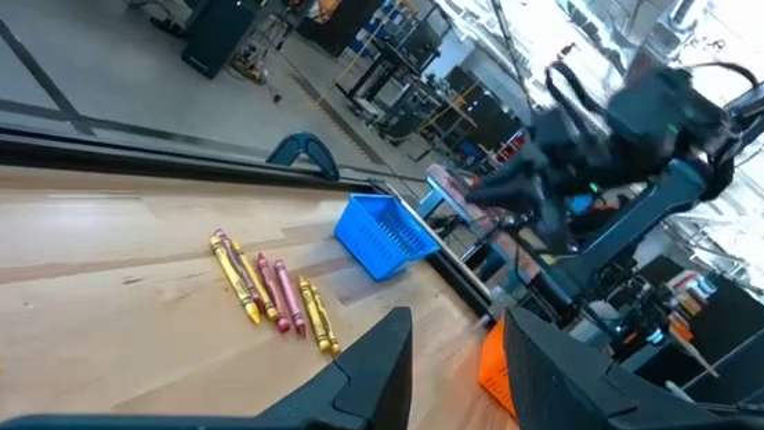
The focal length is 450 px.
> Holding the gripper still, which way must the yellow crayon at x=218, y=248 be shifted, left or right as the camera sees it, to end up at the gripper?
right
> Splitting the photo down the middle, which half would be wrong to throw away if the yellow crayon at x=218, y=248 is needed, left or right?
left
